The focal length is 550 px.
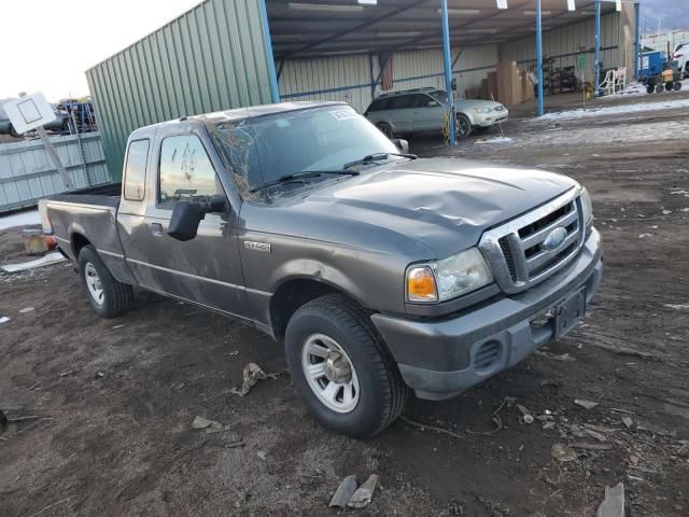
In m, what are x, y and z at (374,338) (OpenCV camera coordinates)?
(0.16, 0.42, 2.87)

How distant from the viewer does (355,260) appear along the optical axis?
2.81 m

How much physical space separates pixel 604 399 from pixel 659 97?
75.6 feet

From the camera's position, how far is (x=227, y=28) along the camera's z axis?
35.3ft

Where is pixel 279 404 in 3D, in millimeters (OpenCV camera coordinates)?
(-445, 996, 3740)

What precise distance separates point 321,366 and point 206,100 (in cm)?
1009

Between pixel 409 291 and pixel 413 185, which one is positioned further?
pixel 413 185

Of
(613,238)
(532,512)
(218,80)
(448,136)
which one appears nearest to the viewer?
(532,512)

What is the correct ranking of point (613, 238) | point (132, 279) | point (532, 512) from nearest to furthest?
point (532, 512)
point (132, 279)
point (613, 238)

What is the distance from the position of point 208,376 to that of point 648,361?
315 centimetres

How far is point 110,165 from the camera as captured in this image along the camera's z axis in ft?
57.7

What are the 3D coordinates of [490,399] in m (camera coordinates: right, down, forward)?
(0.91, 0.87, 3.40)

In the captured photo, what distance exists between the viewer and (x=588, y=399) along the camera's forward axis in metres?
3.27

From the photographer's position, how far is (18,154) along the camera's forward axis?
1541 cm

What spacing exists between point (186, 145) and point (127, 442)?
209 centimetres

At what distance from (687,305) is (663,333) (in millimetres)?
559

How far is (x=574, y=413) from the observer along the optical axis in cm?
316

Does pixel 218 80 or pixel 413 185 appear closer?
pixel 413 185

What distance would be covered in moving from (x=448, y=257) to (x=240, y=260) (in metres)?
1.51

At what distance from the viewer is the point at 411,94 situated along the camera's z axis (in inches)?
763

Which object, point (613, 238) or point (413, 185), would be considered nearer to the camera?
point (413, 185)

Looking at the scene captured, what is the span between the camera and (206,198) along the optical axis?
3641 mm

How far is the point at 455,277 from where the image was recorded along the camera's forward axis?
8.67 ft
